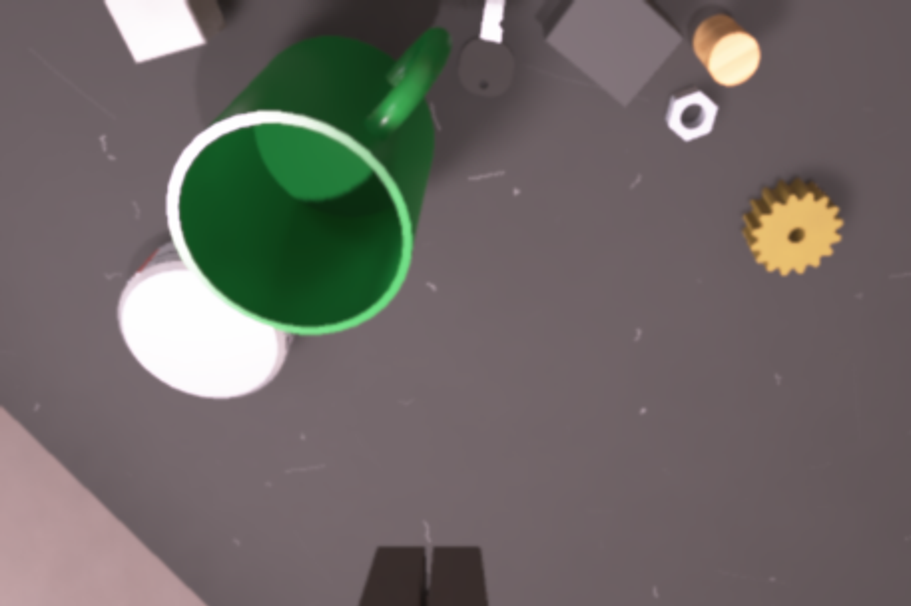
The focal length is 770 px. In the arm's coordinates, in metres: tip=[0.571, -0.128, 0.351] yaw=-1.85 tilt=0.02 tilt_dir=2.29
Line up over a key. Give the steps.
Key: at (487, 56)
Spot straight below the gripper: (481, 94)
Error right in the picture: about 0.003 m
Error up in the picture: about 0.018 m
Picture right, in the arm's axes = (cos(yaw), sin(yaw)) = (cos(-1.85), sin(-1.85)) = (-0.276, -0.961)
Picture up, in the arm's axes = (-sin(yaw), cos(yaw)) = (0.961, -0.276)
Move = error right * picture right + error up * picture up = 0.003 * (-0.276, -0.961) + 0.018 * (0.961, -0.276) = (0.016, -0.008) m
Goal = tip + move = (0.571, -0.128) + (0.016, -0.008) = (0.587, -0.136) m
Length of the move = sqrt(0.016^2 + (-0.008)^2) = 0.018 m
Lined up before the move (within 0.02 m)? 0.018 < 0.02, so yes
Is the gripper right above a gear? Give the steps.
Gear: at (792, 226)
Spot straight below the gripper: (481, 94)
Error right in the picture: about 0.154 m
Error up in the picture: about -0.054 m
Picture right, in the arm's axes = (cos(yaw), sin(yaw)) = (cos(-1.85), sin(-1.85)) = (-0.276, -0.961)
Picture up, in the arm's axes = (-sin(yaw), cos(yaw)) = (0.961, -0.276)
Move = error right * picture right + error up * picture up = 0.154 * (-0.276, -0.961) + (-0.054) * (0.961, -0.276) = (-0.094, -0.133) m
Goal = tip + move = (0.571, -0.128) + (-0.094, -0.133) = (0.477, -0.261) m
Length of the move = sqrt((-0.094)^2 + (-0.133)^2) = 0.163 m
Lined up (within 0.02 m)? 0.163 >= 0.02, so no
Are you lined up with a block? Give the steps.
Block: at (612, 42)
Spot straight below the gripper: (481, 94)
Error right in the picture: about 0.056 m
Error up in the picture: about 0.031 m
Picture right, in the arm's axes = (cos(yaw), sin(yaw)) = (cos(-1.85), sin(-1.85)) = (-0.276, -0.961)
Picture up, in the arm's axes = (-sin(yaw), cos(yaw)) = (0.961, -0.276)
Move = error right * picture right + error up * picture up = 0.056 * (-0.276, -0.961) + 0.031 * (0.961, -0.276) = (0.014, -0.062) m
Goal = tip + move = (0.571, -0.128) + (0.014, -0.062) = (0.585, -0.190) m
Length of the move = sqrt(0.014^2 + (-0.062)^2) = 0.064 m
Lined up (within 0.02 m)? 0.064 >= 0.02, so no
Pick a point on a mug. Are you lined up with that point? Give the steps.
Mug: at (305, 192)
Spot straight below the gripper: (481, 94)
Error right in the picture: about -0.087 m
Error up in the picture: about -0.049 m
Picture right, in the arm's axes = (cos(yaw), sin(yaw)) = (cos(-1.85), sin(-1.85)) = (-0.276, -0.961)
Picture up, in the arm's axes = (-sin(yaw), cos(yaw)) = (0.961, -0.276)
Move = error right * picture right + error up * picture up = -0.087 * (-0.276, -0.961) + (-0.049) * (0.961, -0.276) = (-0.023, 0.097) m
Goal = tip + move = (0.571, -0.128) + (-0.023, 0.097) = (0.548, -0.031) m
Length of the move = sqrt((-0.023)^2 + 0.097^2) = 0.100 m
Lined up (within 0.02 m)? 0.100 >= 0.02, so no
